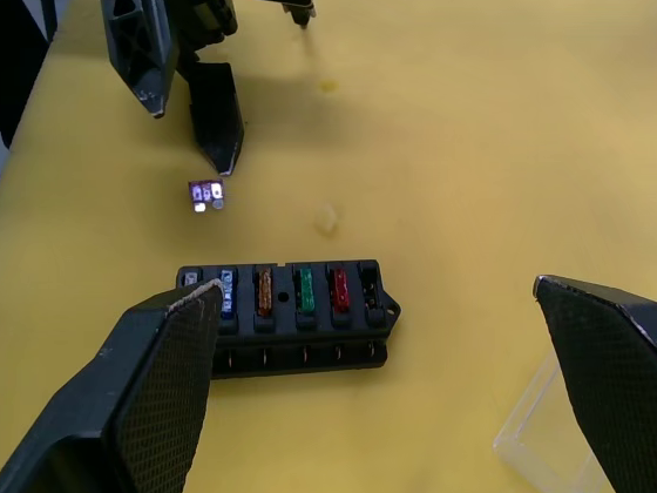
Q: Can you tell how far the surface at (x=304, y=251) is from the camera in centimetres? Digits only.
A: 23.5
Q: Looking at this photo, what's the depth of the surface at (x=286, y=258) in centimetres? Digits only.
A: 23.2
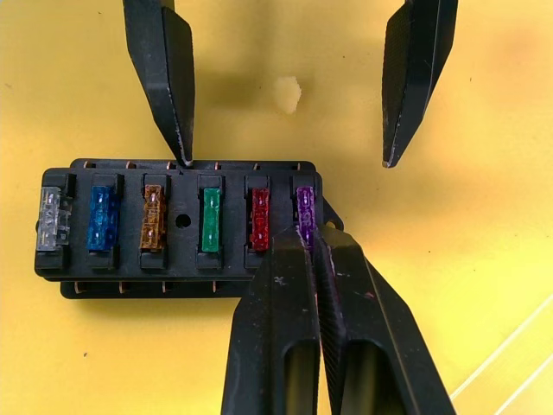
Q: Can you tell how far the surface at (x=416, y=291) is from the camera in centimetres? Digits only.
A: 12.8
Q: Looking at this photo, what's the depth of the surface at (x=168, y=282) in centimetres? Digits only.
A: 11.1
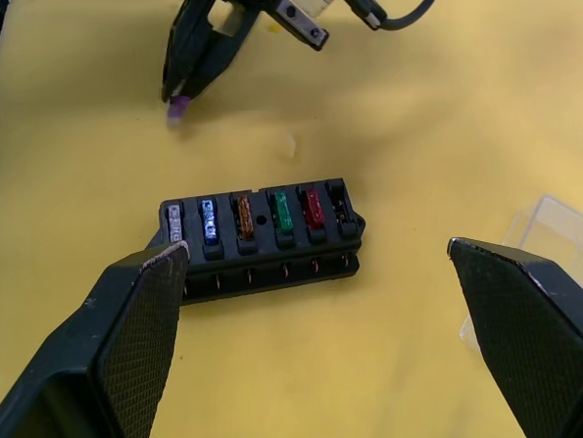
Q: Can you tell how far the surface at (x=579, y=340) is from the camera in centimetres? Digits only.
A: 6.0
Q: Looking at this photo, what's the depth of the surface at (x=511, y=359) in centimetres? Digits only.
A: 7.6
